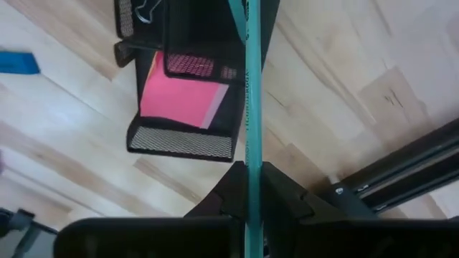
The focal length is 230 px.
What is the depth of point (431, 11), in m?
0.201
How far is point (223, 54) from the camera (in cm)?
20.3
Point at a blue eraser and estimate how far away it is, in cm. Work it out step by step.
Location: (18, 63)
Endpoints: (19, 73), (20, 52)
Apparent size = sqrt((20 - 19)^2 + (73 - 52)^2) = 21 px
True size ≈ 2.1 cm
Distance from the camera = focal length * true size / apparent size = 230 * 2.1 / 21 = 23.0 cm
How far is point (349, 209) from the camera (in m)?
0.309
